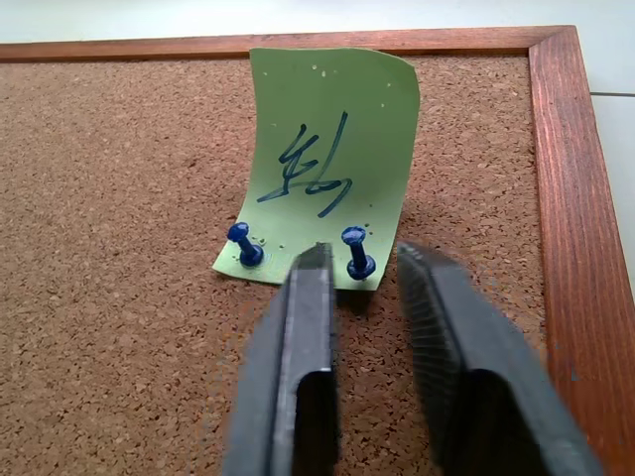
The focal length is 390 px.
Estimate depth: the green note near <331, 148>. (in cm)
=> 12.5 cm
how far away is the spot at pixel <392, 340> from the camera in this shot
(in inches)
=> 3.8 in
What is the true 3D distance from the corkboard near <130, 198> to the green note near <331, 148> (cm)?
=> 7.6 cm
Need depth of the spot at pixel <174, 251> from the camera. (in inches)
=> 4.9 in
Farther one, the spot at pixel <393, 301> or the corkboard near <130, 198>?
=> the corkboard near <130, 198>
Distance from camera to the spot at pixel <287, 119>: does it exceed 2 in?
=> yes
